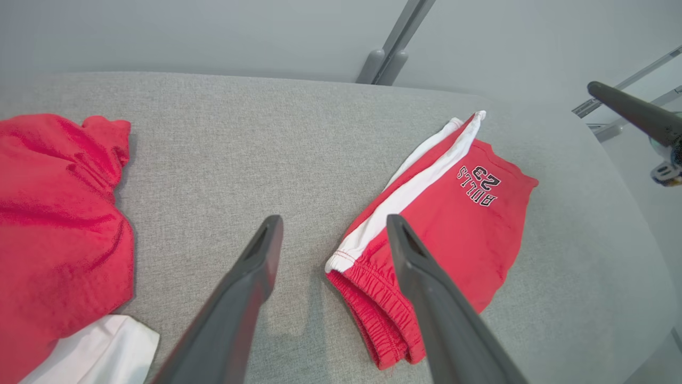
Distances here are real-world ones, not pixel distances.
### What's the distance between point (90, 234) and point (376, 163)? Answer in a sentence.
The segment joining point (90, 234) and point (376, 163) has a length of 26.3 centimetres.

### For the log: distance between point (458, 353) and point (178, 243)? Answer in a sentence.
The actual distance between point (458, 353) and point (178, 243) is close to 22.2 centimetres.

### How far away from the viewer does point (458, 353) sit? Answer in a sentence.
As far as I can tell, point (458, 353) is 5.7 centimetres from the camera.

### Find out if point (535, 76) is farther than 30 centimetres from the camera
Yes

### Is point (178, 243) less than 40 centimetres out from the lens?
Yes

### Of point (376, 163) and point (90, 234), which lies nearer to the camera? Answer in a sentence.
In this photo, of point (376, 163) and point (90, 234), the one closer to the camera is point (90, 234).

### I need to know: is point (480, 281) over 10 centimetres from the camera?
Yes

